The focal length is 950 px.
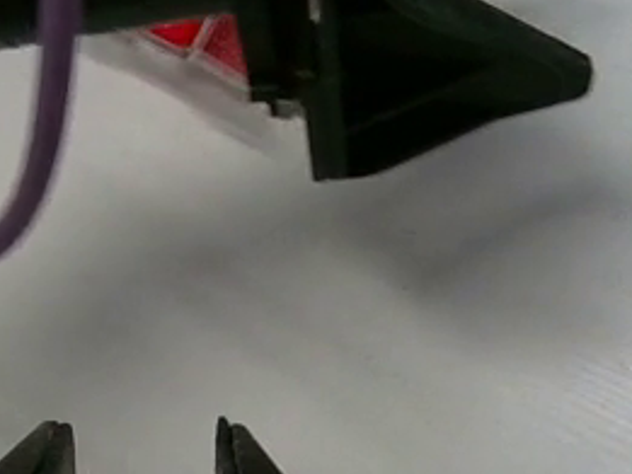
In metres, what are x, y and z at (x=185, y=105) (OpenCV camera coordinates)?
(-0.065, -0.065, 0.475)

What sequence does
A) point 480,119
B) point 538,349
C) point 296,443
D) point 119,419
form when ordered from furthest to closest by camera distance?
point 119,419 → point 296,443 → point 538,349 → point 480,119

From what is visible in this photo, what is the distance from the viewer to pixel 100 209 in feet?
1.58

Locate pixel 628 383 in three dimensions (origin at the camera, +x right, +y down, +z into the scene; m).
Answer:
(0.103, 0.049, 0.328)

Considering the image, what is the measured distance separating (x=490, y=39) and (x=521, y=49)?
0.01 meters

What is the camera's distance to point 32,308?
1.573 ft

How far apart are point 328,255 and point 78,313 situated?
0.14 meters

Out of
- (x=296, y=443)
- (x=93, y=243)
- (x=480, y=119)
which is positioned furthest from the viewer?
(x=93, y=243)

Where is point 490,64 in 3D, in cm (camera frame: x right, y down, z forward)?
(4.7, -4.7, 27.9)

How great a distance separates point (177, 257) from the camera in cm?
44.3

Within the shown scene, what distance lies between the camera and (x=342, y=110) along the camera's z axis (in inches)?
10.71

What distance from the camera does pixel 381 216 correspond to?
1.304 ft

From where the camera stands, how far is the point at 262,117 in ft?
1.47

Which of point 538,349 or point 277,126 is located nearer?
point 538,349

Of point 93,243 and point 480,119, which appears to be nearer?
point 480,119

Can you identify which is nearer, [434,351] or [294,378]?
[434,351]

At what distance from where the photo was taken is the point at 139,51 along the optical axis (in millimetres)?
505

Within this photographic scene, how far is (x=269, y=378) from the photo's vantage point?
39.5 cm

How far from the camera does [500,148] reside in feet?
1.26

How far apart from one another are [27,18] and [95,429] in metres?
0.22

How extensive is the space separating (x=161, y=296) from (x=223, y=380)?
0.191 ft

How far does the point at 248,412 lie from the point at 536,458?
121 millimetres
